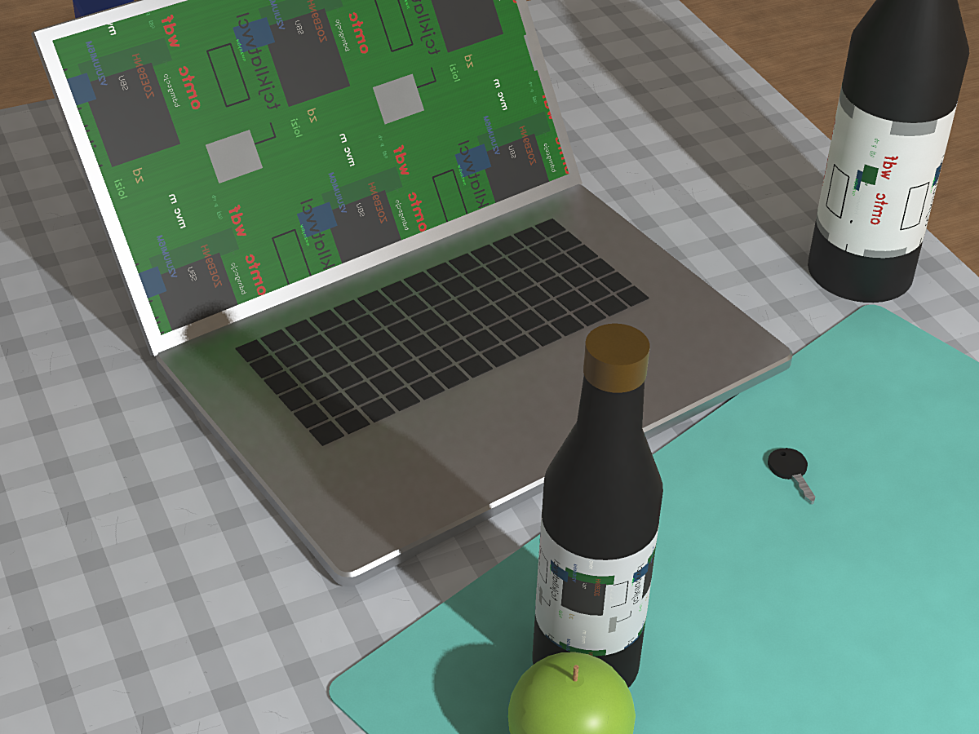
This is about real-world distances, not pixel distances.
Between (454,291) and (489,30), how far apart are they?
203 mm

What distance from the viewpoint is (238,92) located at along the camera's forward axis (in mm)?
1109

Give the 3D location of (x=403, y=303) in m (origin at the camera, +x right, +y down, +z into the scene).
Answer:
(-0.059, -0.043, 1.131)

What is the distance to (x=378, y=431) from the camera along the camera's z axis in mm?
1036

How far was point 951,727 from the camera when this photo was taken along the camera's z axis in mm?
892

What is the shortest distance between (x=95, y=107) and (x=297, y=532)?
31.0cm

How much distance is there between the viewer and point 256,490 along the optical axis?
3.329 ft

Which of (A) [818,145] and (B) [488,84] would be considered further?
(A) [818,145]

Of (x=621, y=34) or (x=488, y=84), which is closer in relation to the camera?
(x=488, y=84)

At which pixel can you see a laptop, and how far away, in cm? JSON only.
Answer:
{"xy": [373, 254], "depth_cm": 116.3}

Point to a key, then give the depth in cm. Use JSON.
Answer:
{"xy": [791, 469], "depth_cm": 103.2}

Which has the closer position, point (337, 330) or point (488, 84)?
point (337, 330)

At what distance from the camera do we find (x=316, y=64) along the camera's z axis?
44.72 inches

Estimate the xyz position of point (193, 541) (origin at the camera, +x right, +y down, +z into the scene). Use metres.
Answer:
(-0.176, 0.104, 0.982)

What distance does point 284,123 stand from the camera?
1.13 metres

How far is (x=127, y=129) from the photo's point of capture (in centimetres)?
107.2

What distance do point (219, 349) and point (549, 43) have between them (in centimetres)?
48.7

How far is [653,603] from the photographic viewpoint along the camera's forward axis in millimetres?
952

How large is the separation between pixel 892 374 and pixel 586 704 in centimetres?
39.5
